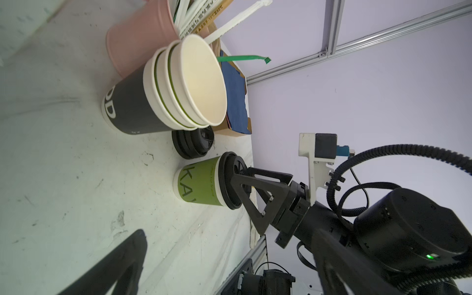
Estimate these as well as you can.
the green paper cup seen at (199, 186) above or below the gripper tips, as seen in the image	above
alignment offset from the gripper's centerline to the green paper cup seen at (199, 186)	5 cm to the left, 9 cm down
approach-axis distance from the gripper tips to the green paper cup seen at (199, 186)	15 cm
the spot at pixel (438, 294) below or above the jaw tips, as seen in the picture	below
